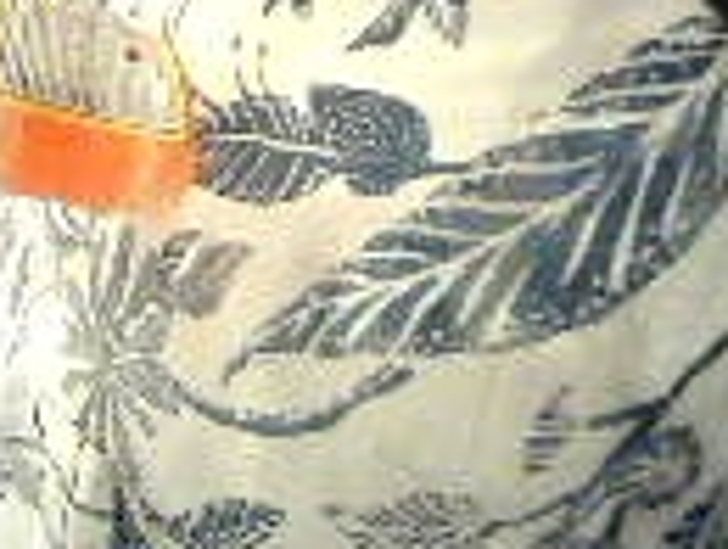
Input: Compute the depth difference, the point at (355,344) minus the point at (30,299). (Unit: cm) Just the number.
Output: -11.7
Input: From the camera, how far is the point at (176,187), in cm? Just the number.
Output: 12.3
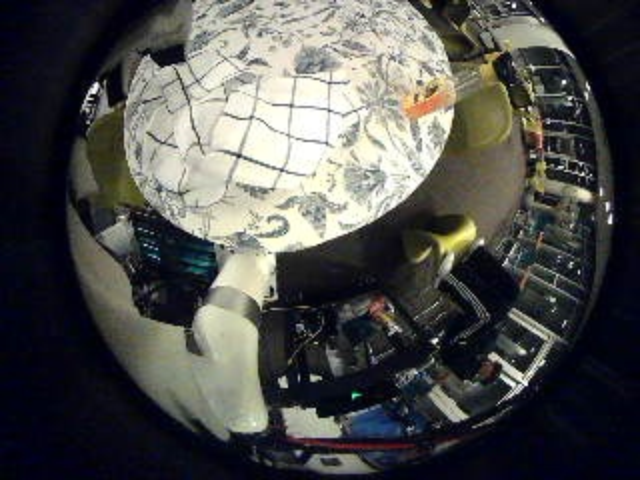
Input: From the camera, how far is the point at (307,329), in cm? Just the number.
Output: 100.6
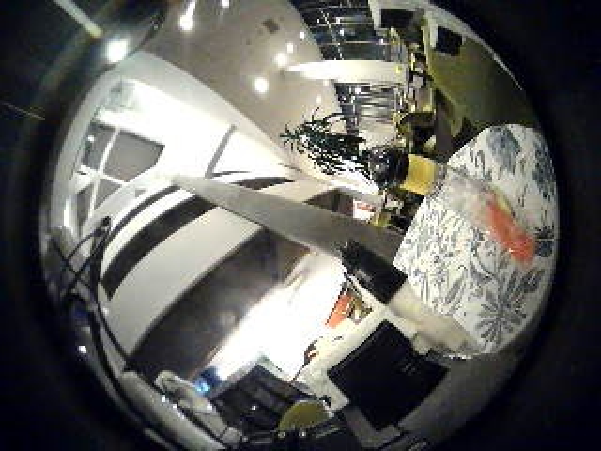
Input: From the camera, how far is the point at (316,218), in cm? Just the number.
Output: 195.5
